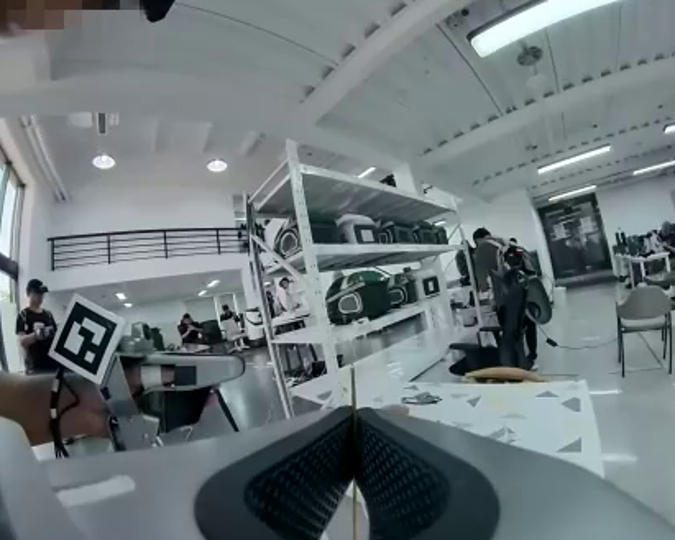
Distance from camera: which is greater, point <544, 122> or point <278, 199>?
point <544, 122>
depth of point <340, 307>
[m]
1.38 m
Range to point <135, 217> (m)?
5.36 m
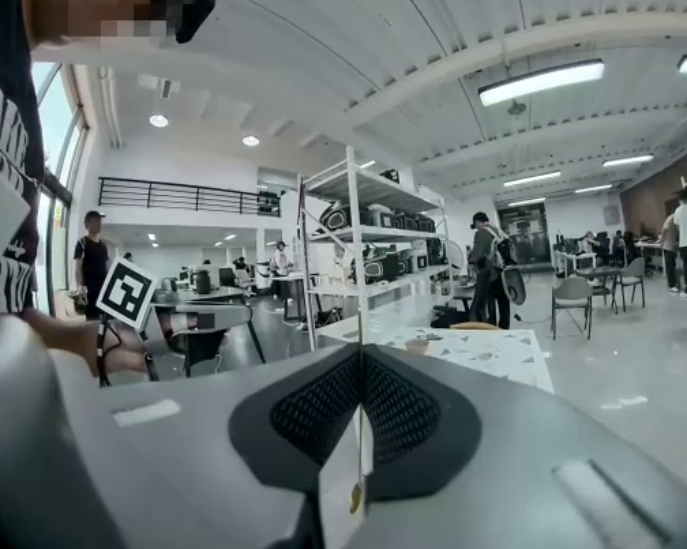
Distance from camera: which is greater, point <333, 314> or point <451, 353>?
point <333, 314>
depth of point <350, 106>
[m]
1.79 m
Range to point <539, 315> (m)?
2.37 m
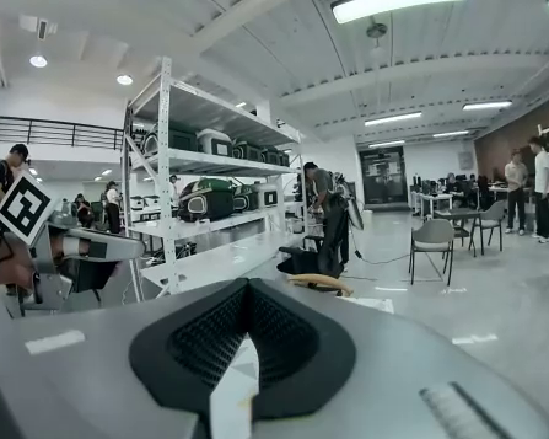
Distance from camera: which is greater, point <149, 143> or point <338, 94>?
point <338, 94>
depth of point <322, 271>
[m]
1.55 m
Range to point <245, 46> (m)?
1.53 m
